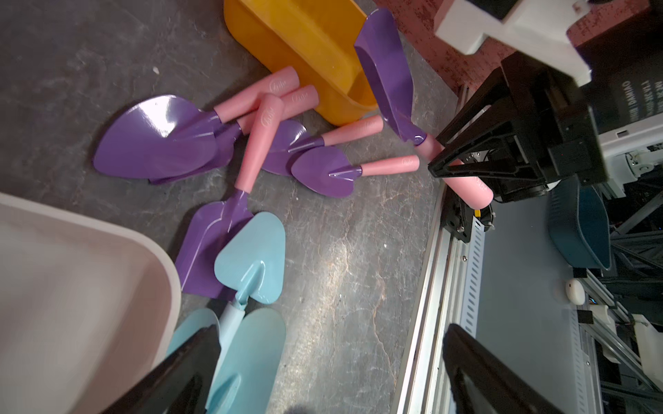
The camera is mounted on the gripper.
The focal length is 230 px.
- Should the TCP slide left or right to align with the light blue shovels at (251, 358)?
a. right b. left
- b.
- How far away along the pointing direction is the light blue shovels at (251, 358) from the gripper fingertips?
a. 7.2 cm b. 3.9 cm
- a.
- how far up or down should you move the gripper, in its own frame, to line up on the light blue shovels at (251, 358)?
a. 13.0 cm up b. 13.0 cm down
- b.
